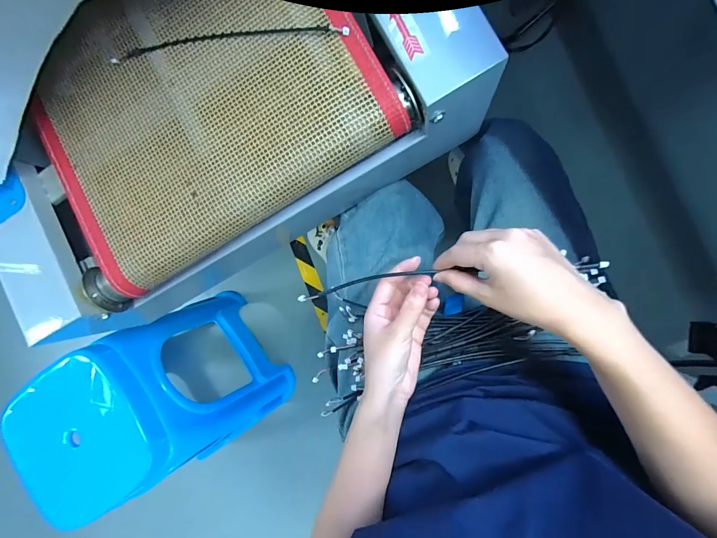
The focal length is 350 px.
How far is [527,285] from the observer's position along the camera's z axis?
0.253 meters

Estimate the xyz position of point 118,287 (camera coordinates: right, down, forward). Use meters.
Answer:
(-0.289, 0.022, 0.420)

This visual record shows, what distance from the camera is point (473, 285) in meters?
0.287

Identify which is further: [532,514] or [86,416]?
[86,416]

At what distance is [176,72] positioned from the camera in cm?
40.7

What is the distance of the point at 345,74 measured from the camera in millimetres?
368

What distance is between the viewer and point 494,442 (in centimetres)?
30.2

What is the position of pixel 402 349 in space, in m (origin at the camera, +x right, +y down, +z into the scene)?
(0.039, 0.071, 0.308)

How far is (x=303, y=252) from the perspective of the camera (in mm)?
976

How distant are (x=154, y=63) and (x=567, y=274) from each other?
489 mm

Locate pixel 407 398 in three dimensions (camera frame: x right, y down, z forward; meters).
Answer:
(0.045, 0.118, 0.320)

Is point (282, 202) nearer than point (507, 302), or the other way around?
point (507, 302)

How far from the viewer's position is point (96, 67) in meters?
0.421

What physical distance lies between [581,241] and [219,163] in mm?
429

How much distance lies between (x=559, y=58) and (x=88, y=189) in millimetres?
1024

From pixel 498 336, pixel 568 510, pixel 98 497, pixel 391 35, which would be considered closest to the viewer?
pixel 568 510

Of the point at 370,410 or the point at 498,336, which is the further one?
the point at 498,336

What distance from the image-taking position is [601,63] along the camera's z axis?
2.747 feet

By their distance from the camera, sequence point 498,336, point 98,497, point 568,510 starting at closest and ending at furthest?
point 568,510, point 498,336, point 98,497

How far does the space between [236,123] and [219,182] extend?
0.227 ft

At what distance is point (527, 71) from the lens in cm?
87.2

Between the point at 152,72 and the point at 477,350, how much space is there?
1.631ft

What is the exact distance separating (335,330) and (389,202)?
0.199 meters
